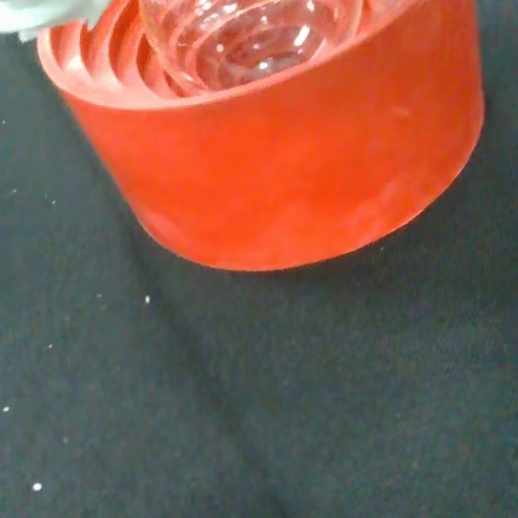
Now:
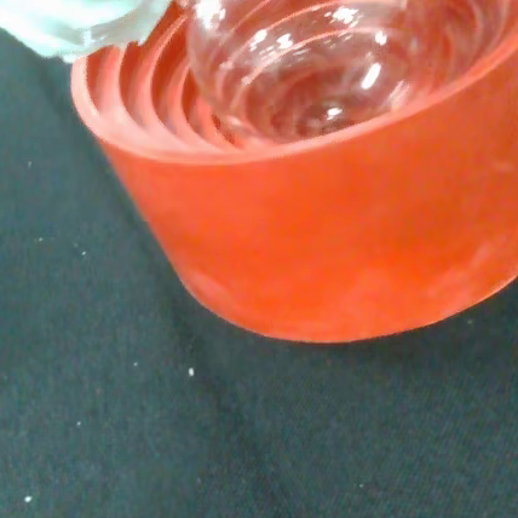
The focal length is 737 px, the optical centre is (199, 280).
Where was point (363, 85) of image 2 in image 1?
[295, 44]
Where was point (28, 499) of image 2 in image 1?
[6, 409]
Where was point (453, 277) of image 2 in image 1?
[365, 210]
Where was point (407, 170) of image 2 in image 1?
[318, 113]
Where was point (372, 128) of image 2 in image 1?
[285, 78]
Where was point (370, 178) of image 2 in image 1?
[287, 121]
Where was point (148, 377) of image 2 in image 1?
[110, 305]
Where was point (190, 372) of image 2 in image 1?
[146, 299]
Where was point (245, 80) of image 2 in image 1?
[194, 42]
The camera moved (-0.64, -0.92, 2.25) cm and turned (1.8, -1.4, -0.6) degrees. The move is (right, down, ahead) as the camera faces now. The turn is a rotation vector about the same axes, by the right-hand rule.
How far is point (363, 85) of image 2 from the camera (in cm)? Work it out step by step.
Match in image 1: (295, 44)
Lens distortion: small
Corrected for the turn = (295, 44) rotated by (-1.8, 1.4, 0.6) degrees = (315, 70)
Parallax in x = 315 - 363 = -48 px
Pixels from centre = 315 - 199 = 116 px
Depth = (focal length * move right - pixels from centre * move ahead) / parallax = (737 * (-0.64) - 116 * 2.25) / (-48) = (-471.68 - 261) / (-48) = -732.68 / (-48) = 15.3 cm
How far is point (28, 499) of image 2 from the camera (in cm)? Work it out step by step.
Match in image 1: (6, 409)
Lens distortion: small
Corrected for the turn = (6, 409) rotated by (-1.8, 1.4, 0.6) degrees = (23, 430)
Parallax in y = 430 - 499 = -69 px
Pixels from centre = 430 - 280 = 150 px
Depth = (focal length * move down - pixels from centre * move ahead) / parallax = (737 * (-0.92) - 150 * 2.25) / (-69) = (-678.04 - 337.5) / (-69) = -1015.54 / (-69) = 14.7 cm
